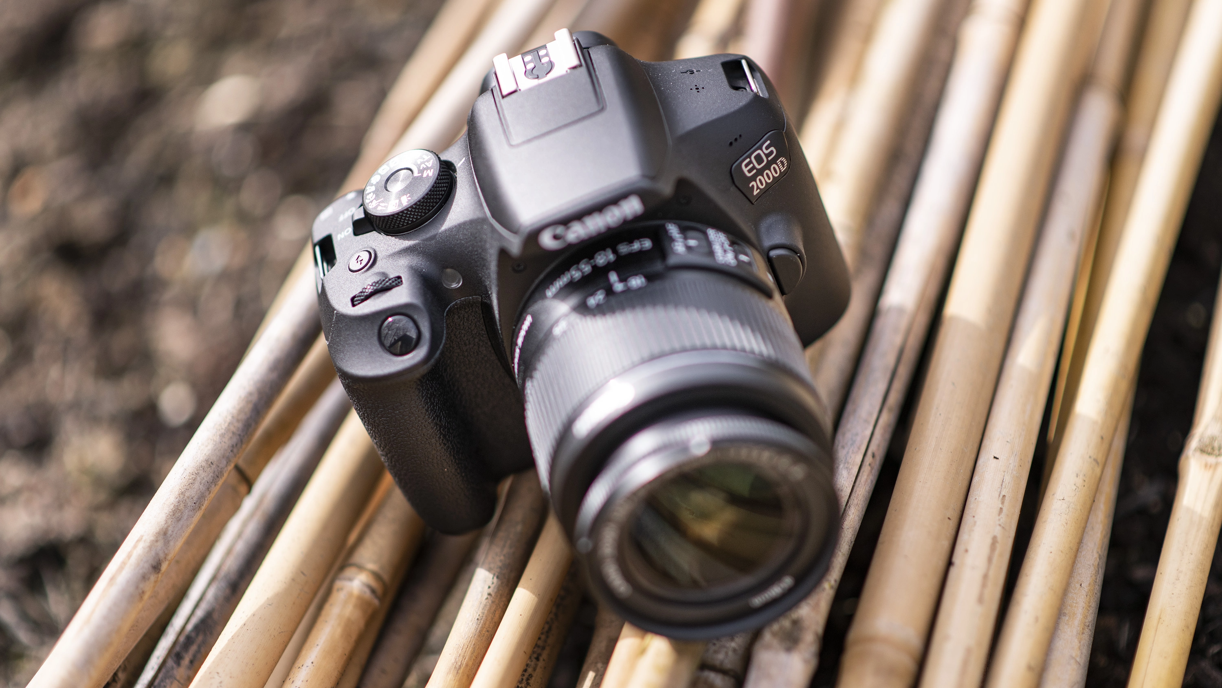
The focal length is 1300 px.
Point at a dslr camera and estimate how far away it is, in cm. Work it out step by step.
Location: (605, 324)
Edges: (478, 99), (766, 617)
Apparent size = sqrt((766 - 478)^2 + (617 - 99)^2) = 593 px
Physical size ≈ 15.1 cm
Distance = focal length * physical size / apparent size = 1300 * 15.1 / 593 = 33.1 cm
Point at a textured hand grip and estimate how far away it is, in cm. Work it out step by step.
Location: (449, 425)
Edges: (449, 533), (456, 303)
Apparent size = sqrt((456 - 449)^2 + (533 - 303)^2) = 230 px
Physical size ≈ 6.6 cm
Distance = focal length * physical size / apparent size = 1300 * 6.6 / 230 = 37.3 cm
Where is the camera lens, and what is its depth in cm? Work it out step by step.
Location: (680, 426)
Edges: (617, 232), (742, 628)
Apparent size = sqrt((742 - 617)^2 + (628 - 232)^2) = 415 px
Physical size ≈ 10.1 cm
Distance = focal length * physical size / apparent size = 1300 * 10.1 / 415 = 31.6 cm
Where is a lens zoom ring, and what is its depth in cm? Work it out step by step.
Location: (649, 340)
Edges: (524, 389), (769, 303)
Apparent size = sqrt((769 - 524)^2 + (389 - 303)^2) = 260 px
Physical size ≈ 6.3 cm
Distance = focal length * physical size / apparent size = 1300 * 6.3 / 260 = 31.5 cm
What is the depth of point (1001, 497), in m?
0.360
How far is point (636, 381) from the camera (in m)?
0.305
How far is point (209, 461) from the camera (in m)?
0.363
